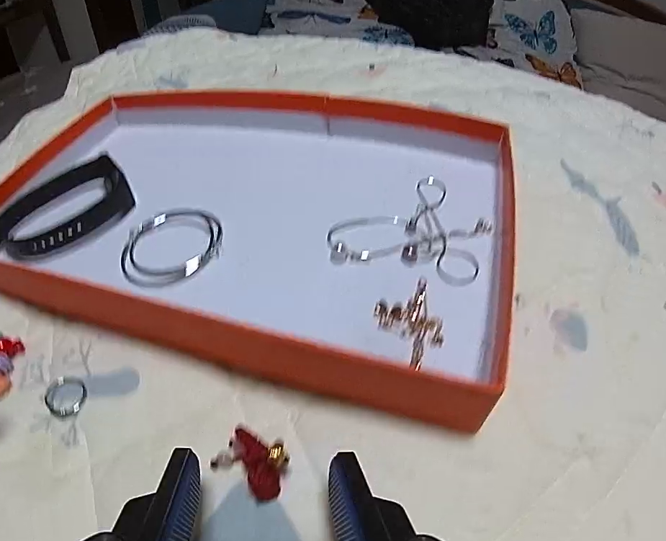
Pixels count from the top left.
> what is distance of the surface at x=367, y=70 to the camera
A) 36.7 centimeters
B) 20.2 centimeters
A) 36.7 centimeters
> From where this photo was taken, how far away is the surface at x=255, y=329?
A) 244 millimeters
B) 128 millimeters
B) 128 millimeters
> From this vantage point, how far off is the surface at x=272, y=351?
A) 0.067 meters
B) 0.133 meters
B) 0.133 meters
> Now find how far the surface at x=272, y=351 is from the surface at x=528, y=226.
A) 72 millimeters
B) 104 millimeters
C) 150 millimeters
C) 150 millimeters
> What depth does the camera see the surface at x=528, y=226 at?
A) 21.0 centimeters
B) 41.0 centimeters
A) 21.0 centimeters
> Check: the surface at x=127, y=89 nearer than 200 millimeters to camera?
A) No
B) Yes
A) No
